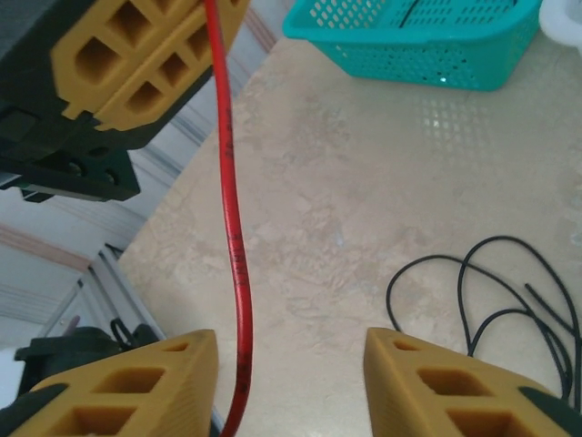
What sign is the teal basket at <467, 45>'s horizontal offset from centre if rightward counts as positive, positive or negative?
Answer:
positive
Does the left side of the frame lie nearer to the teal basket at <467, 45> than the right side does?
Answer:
no
